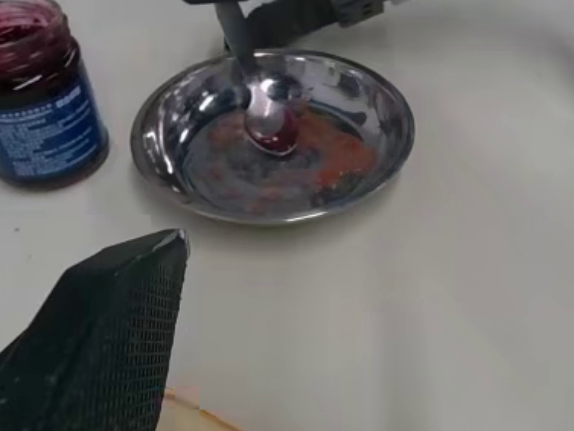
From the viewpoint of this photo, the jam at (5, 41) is 27 centimetres away.
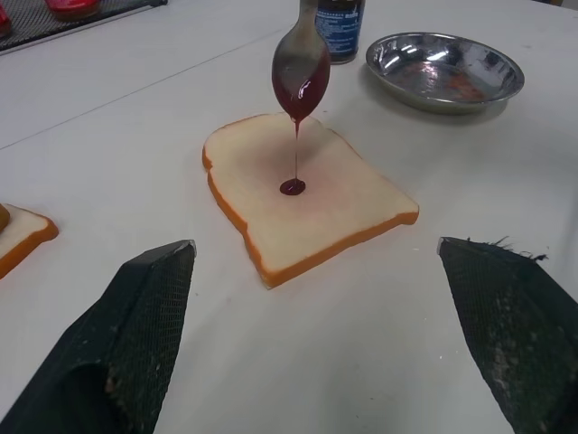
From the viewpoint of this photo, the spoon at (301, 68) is 16 centimetres away.
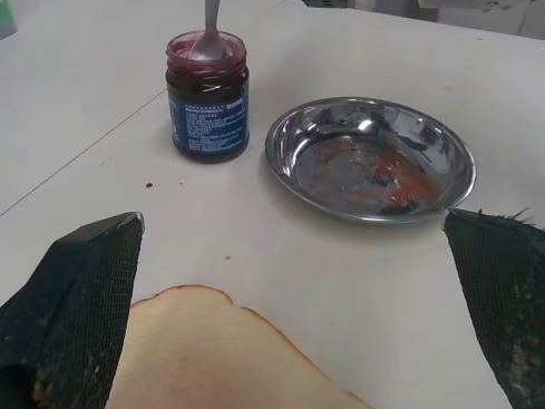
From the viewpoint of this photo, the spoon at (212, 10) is 27 centimetres away.
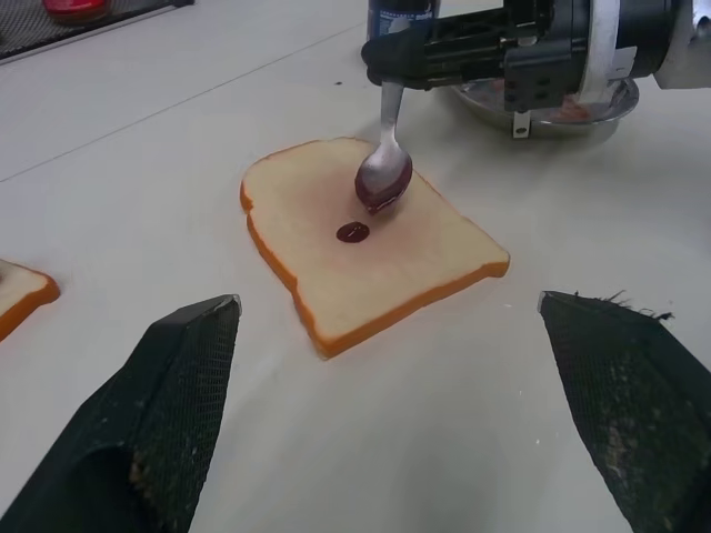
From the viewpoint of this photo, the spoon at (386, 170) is 21 centimetres away.
